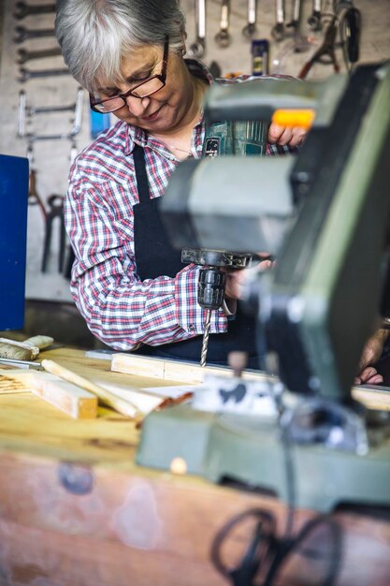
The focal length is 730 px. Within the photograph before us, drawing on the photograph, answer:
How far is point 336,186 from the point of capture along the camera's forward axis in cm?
80

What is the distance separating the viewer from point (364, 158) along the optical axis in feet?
2.68

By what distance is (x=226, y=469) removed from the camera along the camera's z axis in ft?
2.77

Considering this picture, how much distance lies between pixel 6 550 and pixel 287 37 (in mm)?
2880

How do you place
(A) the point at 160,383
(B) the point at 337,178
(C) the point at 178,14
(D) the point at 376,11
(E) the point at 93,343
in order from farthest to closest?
(E) the point at 93,343, (D) the point at 376,11, (C) the point at 178,14, (A) the point at 160,383, (B) the point at 337,178

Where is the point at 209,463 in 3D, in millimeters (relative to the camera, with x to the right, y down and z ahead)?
(17, 202, 862)

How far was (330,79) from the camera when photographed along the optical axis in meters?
0.91

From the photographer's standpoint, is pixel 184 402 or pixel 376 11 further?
pixel 376 11

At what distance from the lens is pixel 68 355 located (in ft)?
6.33

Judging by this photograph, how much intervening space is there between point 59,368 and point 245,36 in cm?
247

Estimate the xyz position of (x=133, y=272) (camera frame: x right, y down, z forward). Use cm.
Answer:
(-18, -6, 215)

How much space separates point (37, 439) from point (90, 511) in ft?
0.55

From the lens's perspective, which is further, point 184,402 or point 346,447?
point 184,402

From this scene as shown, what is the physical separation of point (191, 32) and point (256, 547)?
3.14 metres

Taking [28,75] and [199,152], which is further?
[28,75]

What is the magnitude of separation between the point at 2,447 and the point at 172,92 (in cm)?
125

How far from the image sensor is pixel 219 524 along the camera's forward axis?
0.83 meters

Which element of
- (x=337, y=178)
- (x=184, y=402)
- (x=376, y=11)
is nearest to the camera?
(x=337, y=178)

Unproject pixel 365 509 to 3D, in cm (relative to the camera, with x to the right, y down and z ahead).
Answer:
(19, 24, 80)

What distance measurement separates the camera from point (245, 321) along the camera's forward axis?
2133mm

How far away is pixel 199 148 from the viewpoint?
2.13 meters

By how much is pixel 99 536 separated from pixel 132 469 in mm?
94

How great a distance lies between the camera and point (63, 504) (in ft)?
3.00
